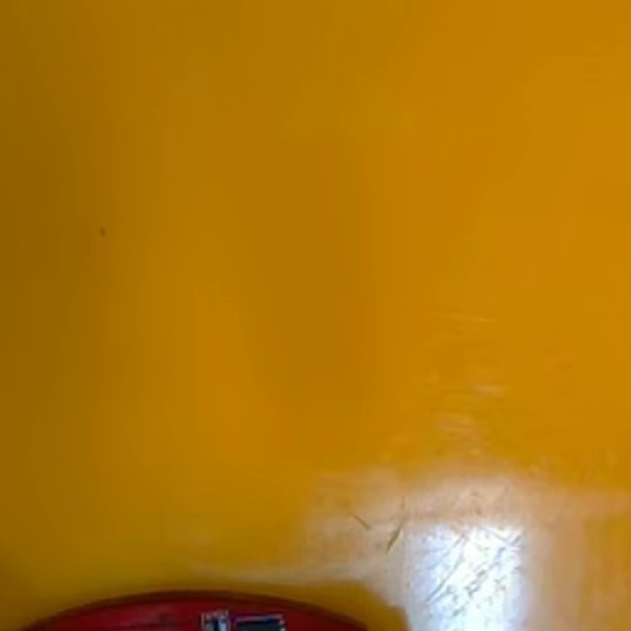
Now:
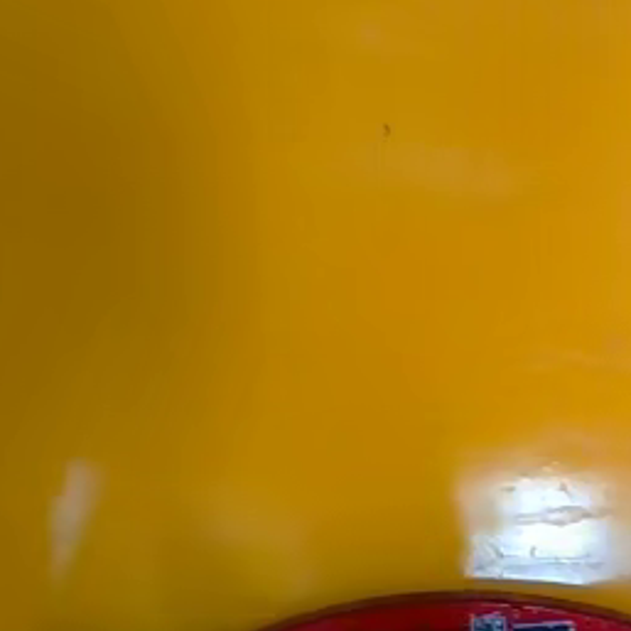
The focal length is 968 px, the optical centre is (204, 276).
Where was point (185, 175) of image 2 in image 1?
out of view
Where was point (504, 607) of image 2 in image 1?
[227, 604]
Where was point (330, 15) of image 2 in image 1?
[54, 144]
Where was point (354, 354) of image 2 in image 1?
[93, 401]
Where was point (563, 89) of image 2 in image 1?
[236, 203]
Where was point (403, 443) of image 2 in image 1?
[138, 471]
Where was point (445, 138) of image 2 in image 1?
[150, 237]
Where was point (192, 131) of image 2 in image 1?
out of view
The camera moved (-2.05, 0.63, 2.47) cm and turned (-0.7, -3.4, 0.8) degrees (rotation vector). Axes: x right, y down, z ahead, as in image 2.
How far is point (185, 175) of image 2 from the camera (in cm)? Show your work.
In image 1: out of view, so can't triangulate
Depth ≈ 8.6 cm
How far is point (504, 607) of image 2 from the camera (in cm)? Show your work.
In image 1: (227, 604)
Lens distortion: small
Corrected for the turn = (227, 604) rotated by (0.7, 3.4, -0.8) degrees = (289, 591)
Disparity in x = 289 - 504 = -215 px
Pixels from centre = 289 - 204 = 85 px
Depth = (focal length * move right - pixels from centre * move ahead) / disparity = (968 * (-2.05) - 85 * 2.47) / (-215) = (-1984.4 - 209.95) / (-215) = -2194.35 / (-215) = 10.2 cm
